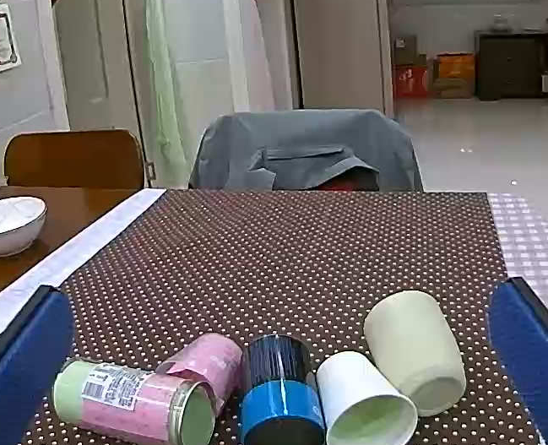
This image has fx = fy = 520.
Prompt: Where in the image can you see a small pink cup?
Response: (208, 362)

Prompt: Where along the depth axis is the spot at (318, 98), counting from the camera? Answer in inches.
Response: 160.7 in.

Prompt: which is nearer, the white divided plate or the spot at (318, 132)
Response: No white divided plate in view, so I can't say.

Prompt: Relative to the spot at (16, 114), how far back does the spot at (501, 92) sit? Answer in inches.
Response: 112.7 in.

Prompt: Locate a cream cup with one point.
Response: (415, 351)

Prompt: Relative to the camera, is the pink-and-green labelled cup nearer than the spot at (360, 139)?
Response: Yes.

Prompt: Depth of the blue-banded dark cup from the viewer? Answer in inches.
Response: 15.4 in.

